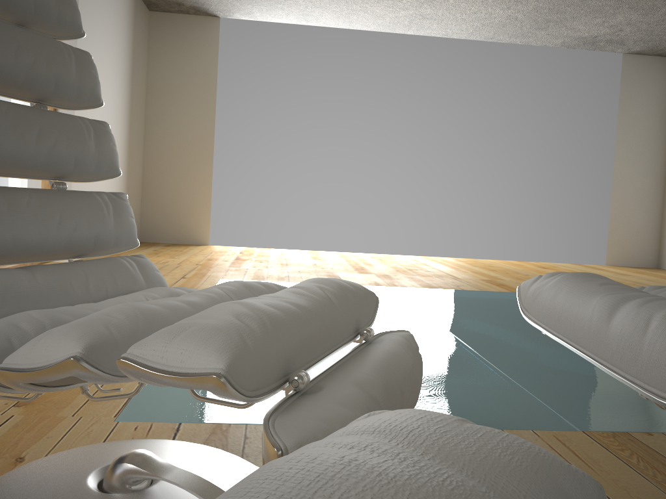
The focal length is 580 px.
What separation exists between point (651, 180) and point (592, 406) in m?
6.02

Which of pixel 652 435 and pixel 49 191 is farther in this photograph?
pixel 652 435

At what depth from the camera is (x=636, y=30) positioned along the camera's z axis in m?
5.79

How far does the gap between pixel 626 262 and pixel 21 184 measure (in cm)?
626

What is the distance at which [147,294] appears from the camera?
100 cm

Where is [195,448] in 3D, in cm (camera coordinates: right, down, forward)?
(-26, 40, 107)

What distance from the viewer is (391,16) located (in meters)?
5.81

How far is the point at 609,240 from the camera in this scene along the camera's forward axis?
671 centimetres

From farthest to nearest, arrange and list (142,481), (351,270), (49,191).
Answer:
1. (351,270)
2. (49,191)
3. (142,481)

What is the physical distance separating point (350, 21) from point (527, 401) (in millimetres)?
5178

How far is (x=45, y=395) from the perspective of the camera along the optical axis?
1.44m

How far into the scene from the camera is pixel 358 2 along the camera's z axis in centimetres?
546

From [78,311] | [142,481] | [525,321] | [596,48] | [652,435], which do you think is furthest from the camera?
[596,48]

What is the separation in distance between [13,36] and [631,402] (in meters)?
1.78

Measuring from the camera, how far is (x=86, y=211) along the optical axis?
1.07m

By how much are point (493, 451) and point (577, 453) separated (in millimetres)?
1233

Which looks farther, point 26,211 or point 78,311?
point 26,211

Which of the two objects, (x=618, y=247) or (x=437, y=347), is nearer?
(x=437, y=347)

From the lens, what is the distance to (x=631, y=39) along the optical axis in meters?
6.11

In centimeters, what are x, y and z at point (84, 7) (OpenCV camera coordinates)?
(-179, -162, 415)

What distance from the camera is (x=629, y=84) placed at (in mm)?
6635

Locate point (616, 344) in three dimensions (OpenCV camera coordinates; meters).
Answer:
(0.31, 0.12, 0.64)

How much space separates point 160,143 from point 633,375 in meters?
6.07
